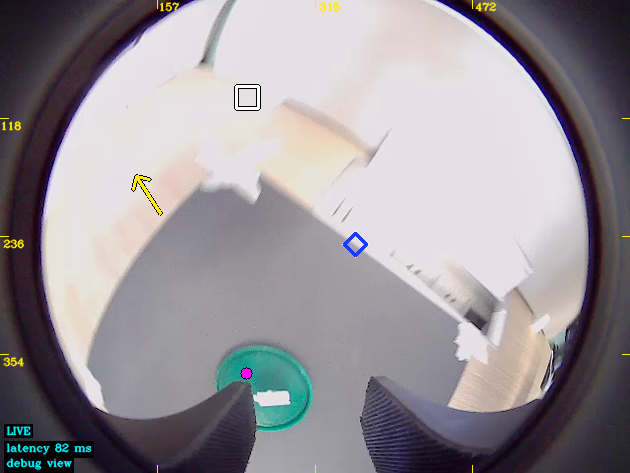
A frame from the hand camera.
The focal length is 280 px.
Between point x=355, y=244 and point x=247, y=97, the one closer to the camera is point x=355, y=244.
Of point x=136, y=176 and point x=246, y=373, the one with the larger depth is point x=136, y=176.
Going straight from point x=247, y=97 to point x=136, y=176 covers 218 mm.
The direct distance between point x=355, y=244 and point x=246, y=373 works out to 177 mm.
